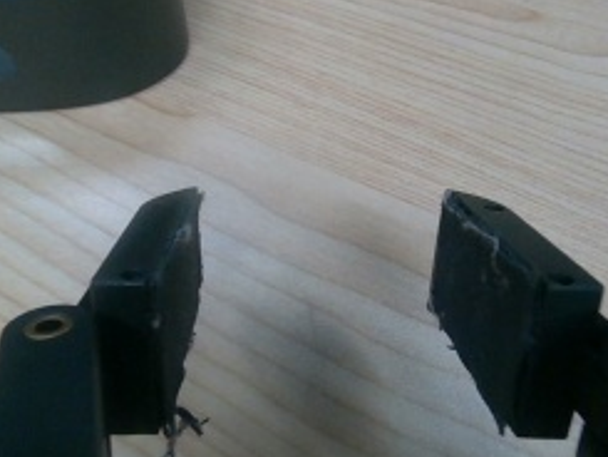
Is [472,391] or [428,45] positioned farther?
[428,45]

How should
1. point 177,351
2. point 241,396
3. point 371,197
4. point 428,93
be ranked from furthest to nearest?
point 428,93, point 371,197, point 241,396, point 177,351

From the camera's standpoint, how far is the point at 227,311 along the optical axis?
131 mm

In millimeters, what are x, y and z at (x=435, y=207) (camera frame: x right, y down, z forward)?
(36, -6, 151)

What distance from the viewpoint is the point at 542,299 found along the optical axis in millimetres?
73

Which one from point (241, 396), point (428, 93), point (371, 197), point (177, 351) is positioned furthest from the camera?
point (428, 93)

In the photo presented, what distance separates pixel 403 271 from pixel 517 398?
0.06m

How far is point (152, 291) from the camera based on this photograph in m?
0.07

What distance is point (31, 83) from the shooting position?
0.14m

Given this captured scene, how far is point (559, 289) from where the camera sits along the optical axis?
7.2 cm

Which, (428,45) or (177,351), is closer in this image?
(177,351)

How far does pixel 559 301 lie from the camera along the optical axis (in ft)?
0.24

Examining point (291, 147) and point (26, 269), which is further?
point (291, 147)

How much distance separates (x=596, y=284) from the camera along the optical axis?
73 mm

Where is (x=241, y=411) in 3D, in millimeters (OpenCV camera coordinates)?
(-14, 40, 121)

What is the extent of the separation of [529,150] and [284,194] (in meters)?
0.07

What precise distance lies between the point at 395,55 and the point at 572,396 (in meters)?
0.13

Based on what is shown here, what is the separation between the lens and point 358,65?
173 millimetres

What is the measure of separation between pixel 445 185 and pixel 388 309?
4.2 cm

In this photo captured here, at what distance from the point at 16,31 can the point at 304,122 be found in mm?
80

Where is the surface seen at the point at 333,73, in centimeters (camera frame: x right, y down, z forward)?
(0.9, -4.9, 17.1)

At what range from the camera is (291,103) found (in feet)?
0.54

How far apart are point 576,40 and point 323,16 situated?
0.285ft
